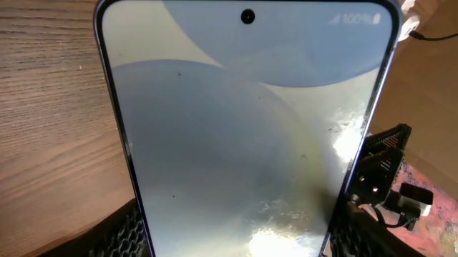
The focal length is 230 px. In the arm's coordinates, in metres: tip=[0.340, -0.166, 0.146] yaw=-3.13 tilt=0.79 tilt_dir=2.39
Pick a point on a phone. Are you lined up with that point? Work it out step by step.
Phone: pixel (243, 135)
Spot straight below the gripper: (227, 211)
Error right in the picture ≈ 0.011 m
Error up in the picture ≈ 0.037 m
Picture right, in the arm's axes = (cos(yaw), sin(yaw)) = (cos(-3.13), sin(-3.13)) = (-1.000, -0.012)
Picture up, in the arm's axes = (-sin(yaw), cos(yaw)) = (0.012, -1.000)
Move = error right * picture right + error up * picture up = 0.011 * (-1.000, -0.012) + 0.037 * (0.012, -1.000) = (-0.011, -0.037) m
New position = tip + move = (0.340, -0.166) + (-0.011, -0.037) = (0.329, -0.203) m
Distance to move = sqrt((-0.011)^2 + (-0.037)^2) = 0.039 m
Lined up (within 0.02 m)? 0.039 >= 0.02, so no
